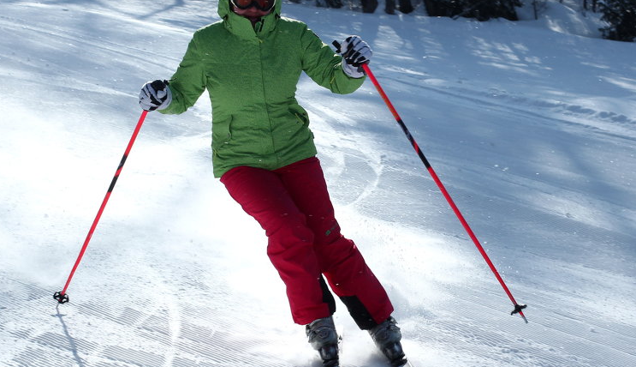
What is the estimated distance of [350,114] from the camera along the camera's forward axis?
21.7 feet

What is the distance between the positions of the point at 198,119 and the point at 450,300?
3.21 metres

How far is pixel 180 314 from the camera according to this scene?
3.46 metres

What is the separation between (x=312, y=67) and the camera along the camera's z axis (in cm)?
326

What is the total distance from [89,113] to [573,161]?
12.3 feet

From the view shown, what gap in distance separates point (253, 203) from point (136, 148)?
2.68 metres

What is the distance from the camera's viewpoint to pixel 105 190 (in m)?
4.79

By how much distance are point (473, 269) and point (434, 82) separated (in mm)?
4277

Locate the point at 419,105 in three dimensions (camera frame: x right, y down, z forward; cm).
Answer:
(94, -72, 708)

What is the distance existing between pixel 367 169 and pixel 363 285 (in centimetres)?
232

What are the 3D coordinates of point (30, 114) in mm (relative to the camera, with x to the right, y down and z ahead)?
(-2188, -525, 5933)

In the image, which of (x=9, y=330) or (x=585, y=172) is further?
(x=585, y=172)

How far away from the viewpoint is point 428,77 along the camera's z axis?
26.9 feet

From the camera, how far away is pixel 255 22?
3.06 meters

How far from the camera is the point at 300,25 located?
10.6ft

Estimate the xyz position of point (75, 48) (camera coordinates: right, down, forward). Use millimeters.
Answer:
(-2503, -1395, 8040)

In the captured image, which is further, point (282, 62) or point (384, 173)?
point (384, 173)

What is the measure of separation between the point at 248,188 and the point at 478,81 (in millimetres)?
5509

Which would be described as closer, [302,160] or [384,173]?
[302,160]

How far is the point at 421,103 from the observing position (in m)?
7.15

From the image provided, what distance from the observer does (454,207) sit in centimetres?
341
